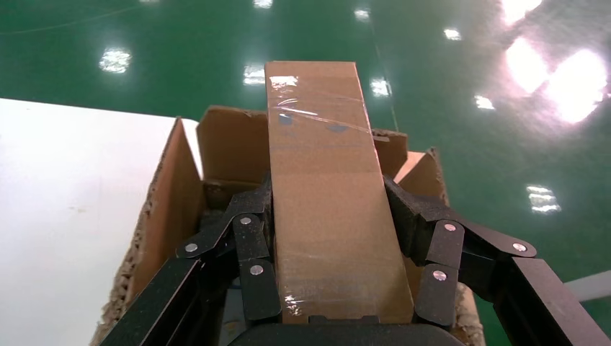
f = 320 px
Tell which is farther away: the point at <277, 42> or the point at <73, 114>.
[1] the point at <277, 42>
[2] the point at <73, 114>
Answer: 1
What's the as-the-crow-flies distance from the point at <27, 87> to the point at <99, 47>?
[1] 1.7 inches
[2] 5.9 inches
[3] 3.2 inches
Answer: 2
How far apart are the point at <277, 42> and the point at <60, 51> in real space, point to point?
[1] 17.2 inches
[2] 7.7 inches
[3] 11.5 inches
Answer: 1
What is the depth value of the point at <305, 16>?
[1] 116.3 inches
[2] 74.8 inches
[3] 30.9 inches
[4] 48.1 inches
Answer: 3
In three-dimensional space, how far apart are the point at <73, 114> and the point at <26, 61>?
[1] 6.5 inches
[2] 13.9 inches
Answer: 1
